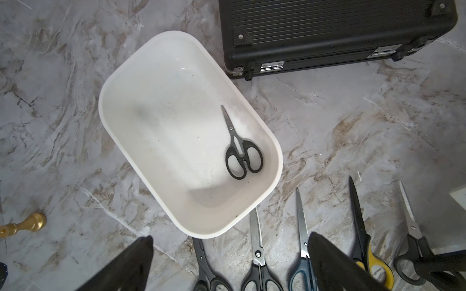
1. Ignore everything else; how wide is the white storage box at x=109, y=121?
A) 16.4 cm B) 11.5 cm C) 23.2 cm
A)
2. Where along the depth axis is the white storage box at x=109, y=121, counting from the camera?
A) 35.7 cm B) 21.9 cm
B)
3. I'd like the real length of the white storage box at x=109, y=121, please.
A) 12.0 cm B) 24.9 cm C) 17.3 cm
B)
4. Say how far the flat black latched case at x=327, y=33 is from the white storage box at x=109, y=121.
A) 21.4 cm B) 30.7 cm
B)
